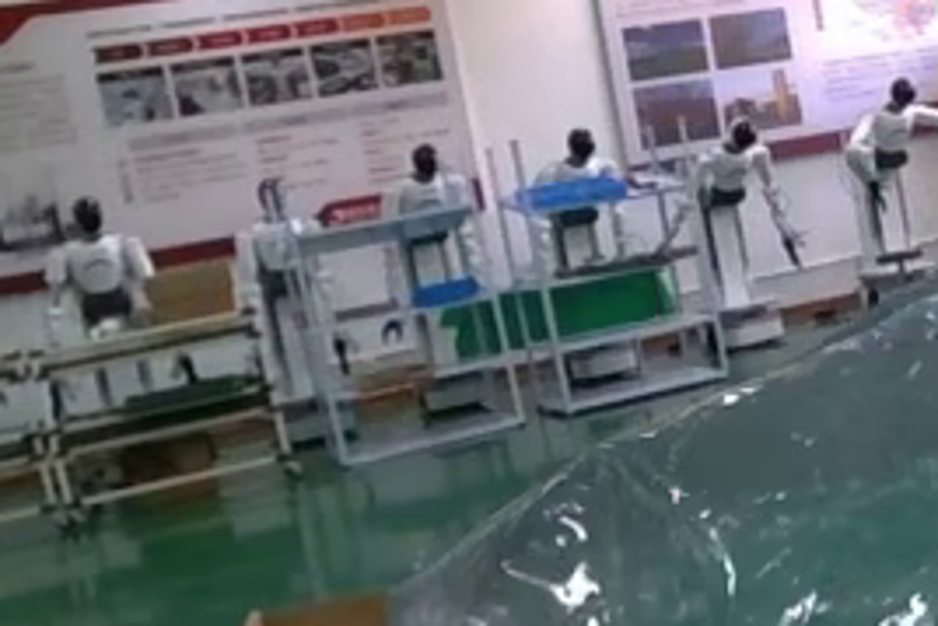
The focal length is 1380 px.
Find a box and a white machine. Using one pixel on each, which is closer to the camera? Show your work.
Box: at (183, 292), depth ≈ 687.8 cm
White machine: at (736, 162), depth ≈ 800.8 cm
Depths: 687.8 < 800.8
Answer: box
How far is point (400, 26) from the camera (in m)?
8.335
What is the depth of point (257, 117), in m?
8.055
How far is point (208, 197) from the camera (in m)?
7.956
